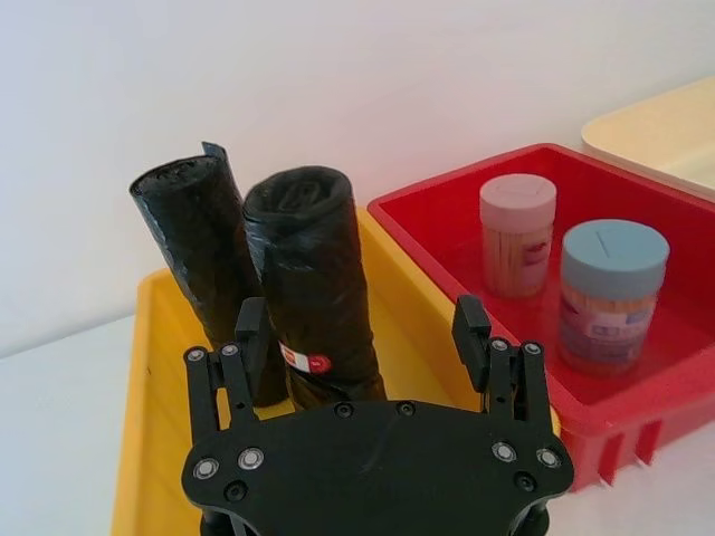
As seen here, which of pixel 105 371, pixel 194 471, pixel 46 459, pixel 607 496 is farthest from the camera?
pixel 105 371

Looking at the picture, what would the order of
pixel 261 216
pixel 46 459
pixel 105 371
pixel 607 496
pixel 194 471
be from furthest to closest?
pixel 105 371, pixel 46 459, pixel 607 496, pixel 261 216, pixel 194 471

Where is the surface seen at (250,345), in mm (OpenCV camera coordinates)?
(-38, 27, 158)

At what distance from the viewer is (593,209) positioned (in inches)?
15.49

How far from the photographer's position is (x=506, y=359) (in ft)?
0.496

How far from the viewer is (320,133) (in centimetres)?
42.0

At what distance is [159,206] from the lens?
23.8cm

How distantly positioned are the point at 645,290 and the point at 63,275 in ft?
1.529

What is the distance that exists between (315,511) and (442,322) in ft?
0.607

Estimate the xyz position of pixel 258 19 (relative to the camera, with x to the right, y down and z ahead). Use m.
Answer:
(-0.080, -0.206, 0.358)

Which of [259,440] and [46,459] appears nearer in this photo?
[259,440]

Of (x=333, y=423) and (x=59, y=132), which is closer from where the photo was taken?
(x=333, y=423)

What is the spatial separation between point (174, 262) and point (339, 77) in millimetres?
237

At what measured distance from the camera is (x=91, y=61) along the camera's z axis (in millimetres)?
336

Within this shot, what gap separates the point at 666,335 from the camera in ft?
1.015

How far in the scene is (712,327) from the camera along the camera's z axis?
1.019ft

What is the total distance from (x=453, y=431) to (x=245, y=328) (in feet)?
0.277

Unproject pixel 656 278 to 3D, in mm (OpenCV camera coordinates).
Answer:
(165, 5, 240)

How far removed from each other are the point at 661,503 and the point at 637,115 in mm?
404

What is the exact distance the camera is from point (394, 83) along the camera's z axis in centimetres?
41.5

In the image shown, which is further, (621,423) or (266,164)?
(266,164)

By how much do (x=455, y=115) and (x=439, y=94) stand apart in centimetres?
3.0

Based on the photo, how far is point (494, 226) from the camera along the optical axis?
329mm
